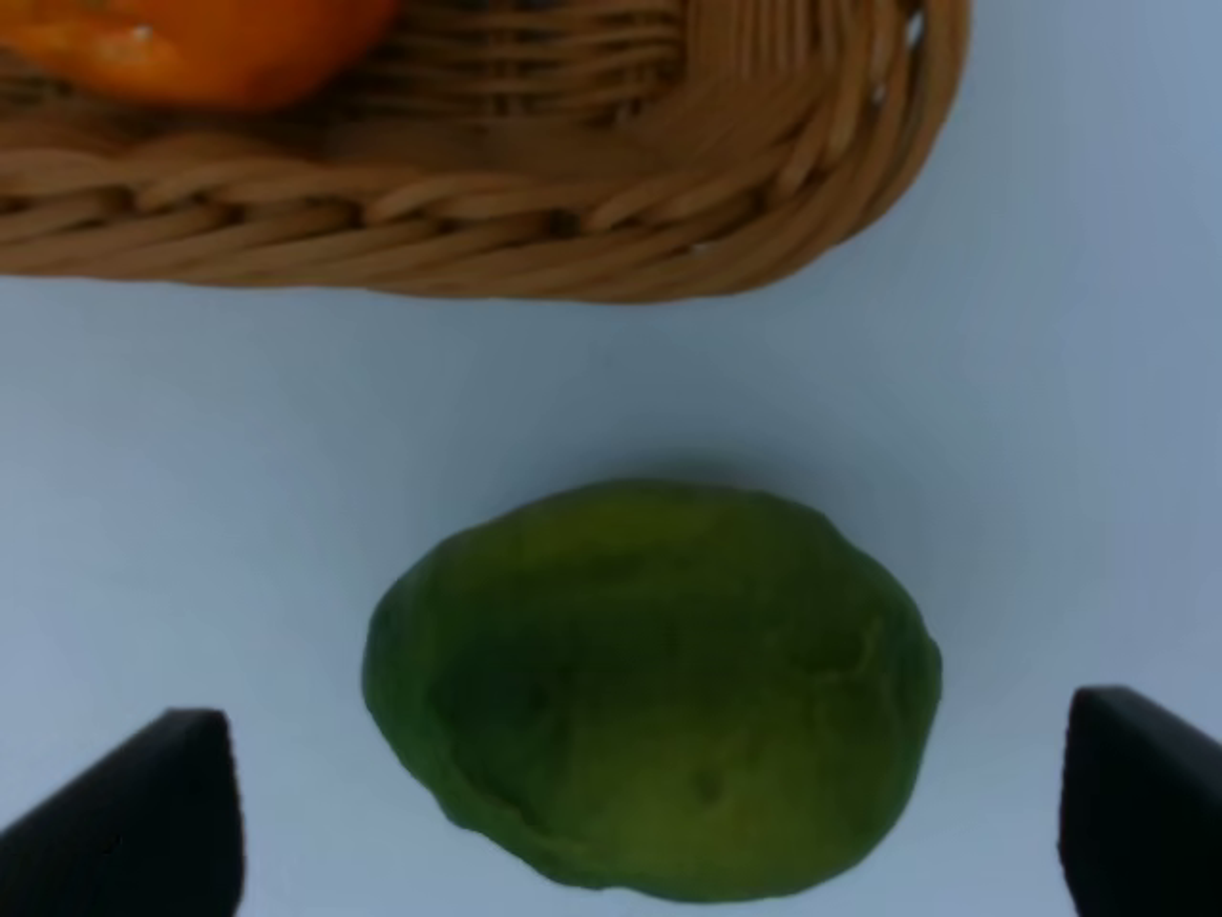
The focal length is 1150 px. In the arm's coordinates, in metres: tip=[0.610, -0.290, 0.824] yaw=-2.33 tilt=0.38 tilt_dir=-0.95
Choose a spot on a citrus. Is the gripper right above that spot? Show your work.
Citrus: at (653, 688)
Where the gripper would land: (636, 718)
Error right in the picture ≈ 0.002 m
Error up in the picture ≈ 0.003 m
Picture right, in the arm's axes = (cos(yaw), sin(yaw)) = (cos(-2.33), sin(-2.33)) = (-0.688, -0.725)
Picture up, in the arm's axes = (-sin(yaw), cos(yaw)) = (0.725, -0.688)
Move = error right · picture right + error up · picture up = 0.002 · (-0.688, -0.725) + 0.003 · (0.725, -0.688) = (0.001, -0.004) m
New position = tip + move = (0.610, -0.290) + (0.001, -0.004) = (0.611, -0.294) m
Distance to move = √(0.001² + (-0.004)²) = 0.004 m
Lined up (within 0.02 m)? 0.004 < 0.02, so yes
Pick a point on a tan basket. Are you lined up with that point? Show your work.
Tan basket: at (478, 193)
Where the gripper would land: (636, 718)
Error right in the picture ≈ -0.018 m
Error up in the picture ≈ 0.063 m
Picture right, in the arm's axes = (cos(yaw), sin(yaw)) = (cos(-2.33), sin(-2.33)) = (-0.688, -0.725)
Picture up, in the arm's axes = (-sin(yaw), cos(yaw)) = (0.725, -0.688)
Move = error right · picture right + error up · picture up = -0.018 · (-0.688, -0.725) + 0.063 · (0.725, -0.688) = (0.058, -0.030) m
New position = tip + move = (0.610, -0.290) + (0.058, -0.030) = (0.668, -0.320) m
Distance to move = √(0.058² + (-0.030)²) = 0.065 m
Lined up (within 0.02 m)? 0.065 ≥ 0.02, so no
